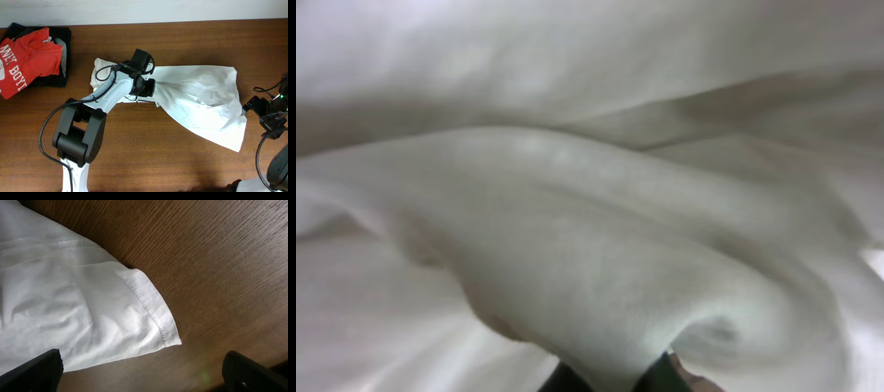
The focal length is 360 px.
(1) How far must the end effector move forward until its tips are level with the white cloth at pixel (619, 217)?
Solution: Counting only the direction the gripper points, the white cloth at pixel (619, 217) is ahead of the jaw tips by 1.5 in.
(2) In the wrist cam view, is the white cloth at pixel (619, 217) up or down from where the gripper points, and by how much?
Solution: The gripper's vertical error to the white cloth at pixel (619, 217), expressed in its own frame, is 0.4 in up.
